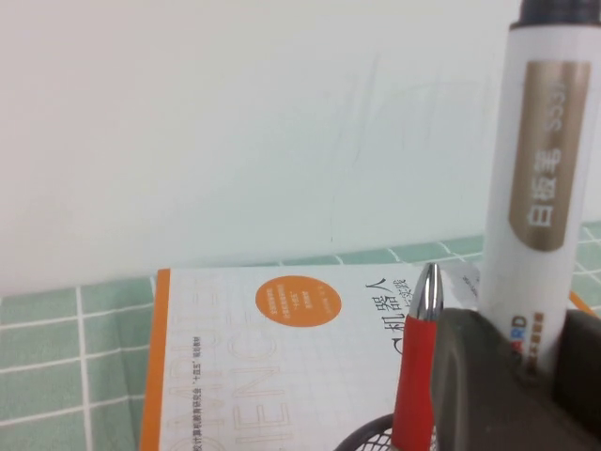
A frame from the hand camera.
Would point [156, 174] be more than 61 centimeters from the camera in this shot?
No.
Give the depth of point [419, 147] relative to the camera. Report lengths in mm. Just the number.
424
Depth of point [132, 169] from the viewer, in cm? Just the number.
36.0
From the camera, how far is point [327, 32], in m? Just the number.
0.356
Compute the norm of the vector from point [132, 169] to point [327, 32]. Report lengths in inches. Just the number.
5.9
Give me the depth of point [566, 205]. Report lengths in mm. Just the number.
102
